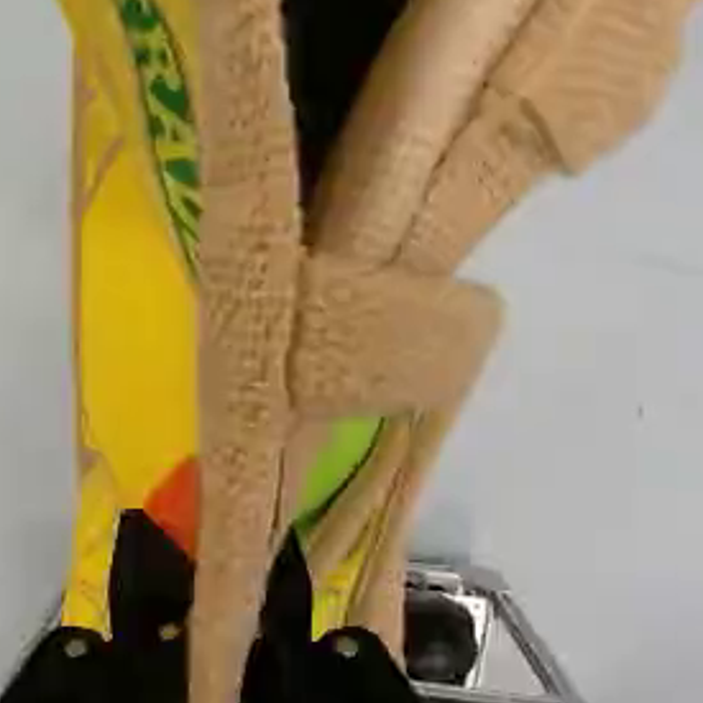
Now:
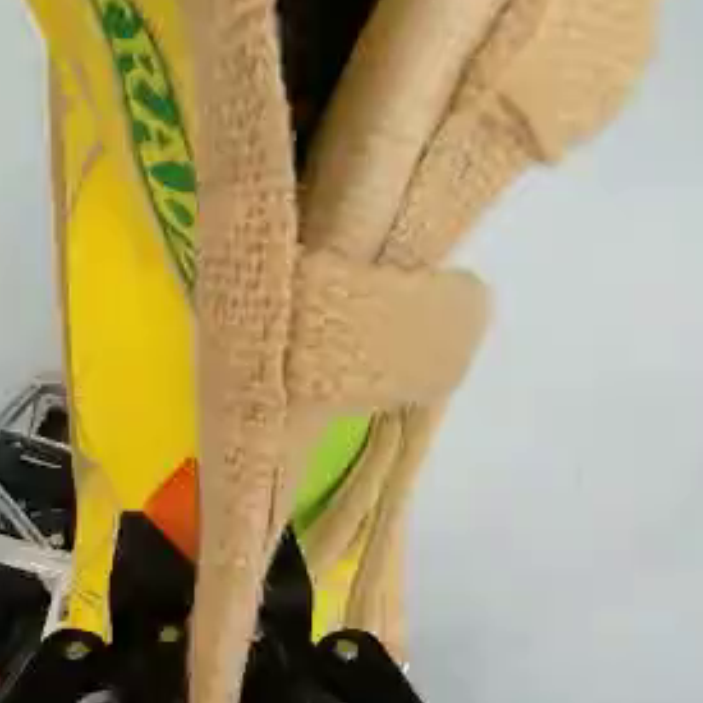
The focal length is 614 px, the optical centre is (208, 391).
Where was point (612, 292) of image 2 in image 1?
out of view
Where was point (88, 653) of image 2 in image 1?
on the gripper
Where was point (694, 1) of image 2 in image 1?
out of view
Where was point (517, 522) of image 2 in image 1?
out of view
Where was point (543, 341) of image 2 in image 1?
out of view
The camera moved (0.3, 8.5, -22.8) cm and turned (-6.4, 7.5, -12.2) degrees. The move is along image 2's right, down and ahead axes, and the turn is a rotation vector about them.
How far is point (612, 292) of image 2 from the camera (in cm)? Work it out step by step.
Same point in image 1: out of view, so can't triangulate
Depth by eye: about 103.8 cm
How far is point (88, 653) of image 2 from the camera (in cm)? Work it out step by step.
Same point in image 1: it moves with the camera, so can't triangulate
Depth by eye: about 12.8 cm
